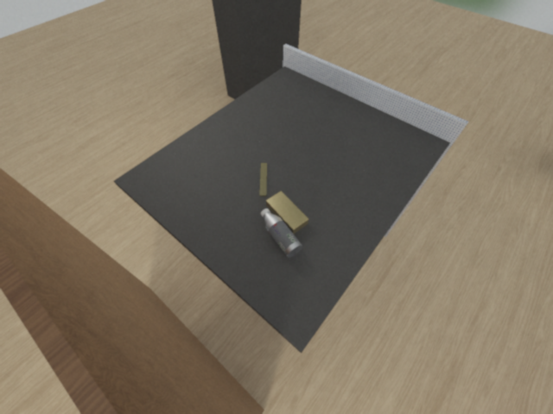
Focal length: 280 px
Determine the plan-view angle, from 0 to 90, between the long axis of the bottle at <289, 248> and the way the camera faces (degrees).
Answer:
34°.
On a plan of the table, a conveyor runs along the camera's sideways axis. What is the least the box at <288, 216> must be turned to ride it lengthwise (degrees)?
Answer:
52°.
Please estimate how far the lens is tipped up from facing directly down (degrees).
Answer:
33°.
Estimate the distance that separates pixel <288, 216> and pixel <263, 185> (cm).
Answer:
17.4 cm.
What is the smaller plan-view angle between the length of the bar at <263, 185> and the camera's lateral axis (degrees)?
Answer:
90°.
